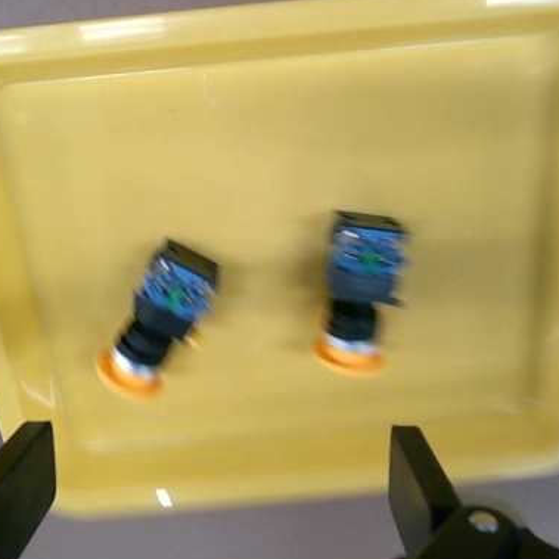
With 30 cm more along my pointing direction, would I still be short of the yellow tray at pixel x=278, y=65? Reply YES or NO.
NO.
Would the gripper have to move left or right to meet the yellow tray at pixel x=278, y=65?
Right.
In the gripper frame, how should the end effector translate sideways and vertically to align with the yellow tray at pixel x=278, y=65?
Right: 1.8 cm / up: 12.5 cm.
